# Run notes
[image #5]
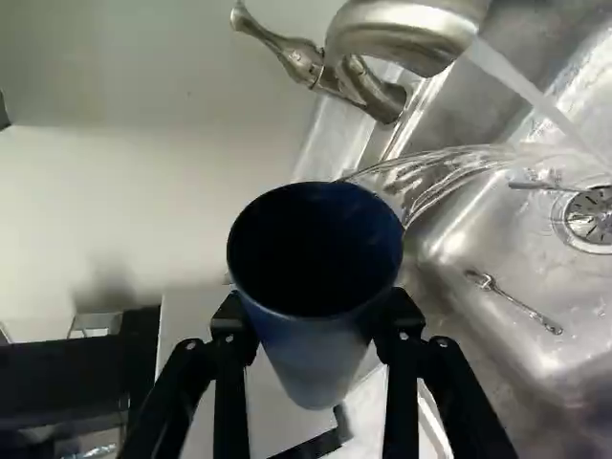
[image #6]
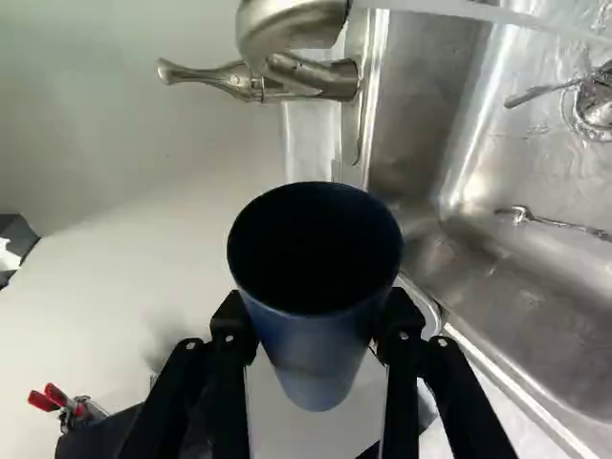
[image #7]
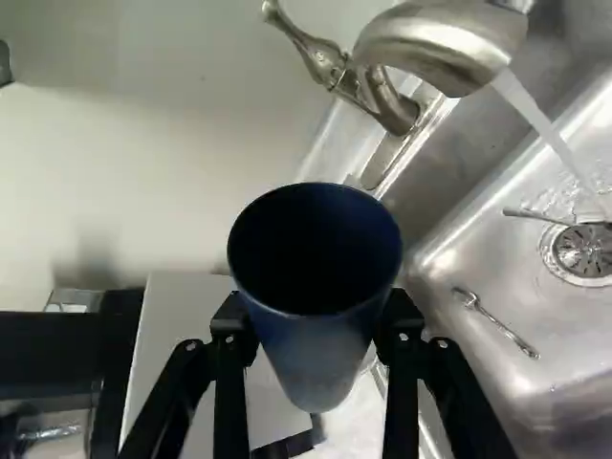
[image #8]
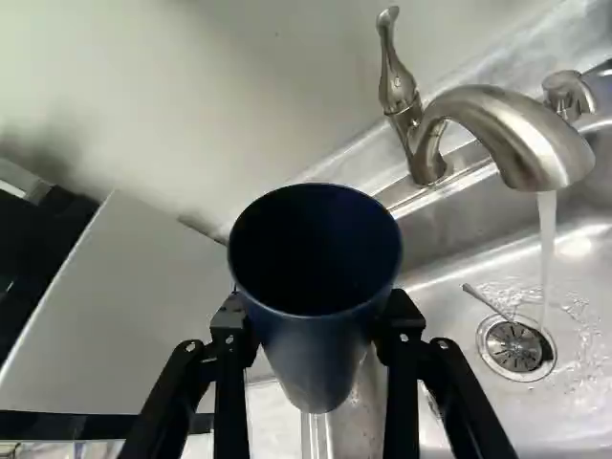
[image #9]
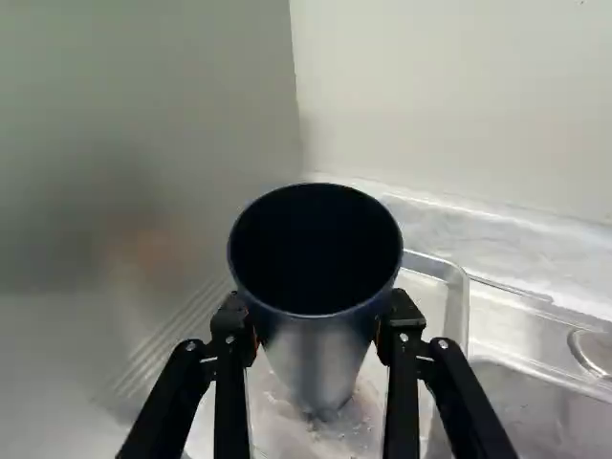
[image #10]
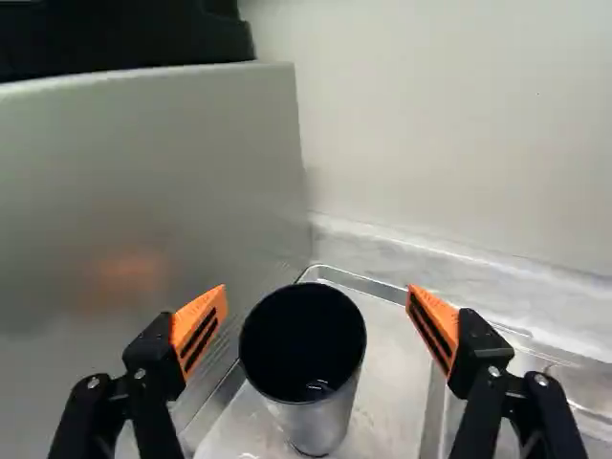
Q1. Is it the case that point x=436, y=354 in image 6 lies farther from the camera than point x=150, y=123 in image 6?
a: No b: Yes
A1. a

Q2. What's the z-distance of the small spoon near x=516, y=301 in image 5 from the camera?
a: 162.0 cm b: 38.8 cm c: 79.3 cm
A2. b

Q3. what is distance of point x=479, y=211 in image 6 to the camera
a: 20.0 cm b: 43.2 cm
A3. b

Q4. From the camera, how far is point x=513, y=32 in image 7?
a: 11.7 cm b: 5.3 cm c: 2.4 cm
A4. a

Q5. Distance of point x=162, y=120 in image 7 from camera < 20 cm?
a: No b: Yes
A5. a

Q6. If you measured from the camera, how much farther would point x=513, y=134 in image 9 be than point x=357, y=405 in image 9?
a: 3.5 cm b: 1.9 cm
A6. a

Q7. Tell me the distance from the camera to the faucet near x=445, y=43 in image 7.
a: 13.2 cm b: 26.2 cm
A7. a

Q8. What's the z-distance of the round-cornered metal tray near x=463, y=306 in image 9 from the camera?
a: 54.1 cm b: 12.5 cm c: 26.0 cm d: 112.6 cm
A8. c

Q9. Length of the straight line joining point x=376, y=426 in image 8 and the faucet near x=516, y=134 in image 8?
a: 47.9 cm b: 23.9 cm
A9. a

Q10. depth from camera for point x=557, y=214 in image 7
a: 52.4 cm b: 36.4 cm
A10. b

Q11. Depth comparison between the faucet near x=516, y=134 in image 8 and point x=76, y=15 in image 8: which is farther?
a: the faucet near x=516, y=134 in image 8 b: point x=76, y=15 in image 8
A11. b

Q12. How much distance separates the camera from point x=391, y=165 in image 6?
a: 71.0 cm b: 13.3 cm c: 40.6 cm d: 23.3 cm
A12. c

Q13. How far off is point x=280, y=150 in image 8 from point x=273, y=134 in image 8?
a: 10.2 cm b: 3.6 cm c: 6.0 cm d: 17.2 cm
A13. b

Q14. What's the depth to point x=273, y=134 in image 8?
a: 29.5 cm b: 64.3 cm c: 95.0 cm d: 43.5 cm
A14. d

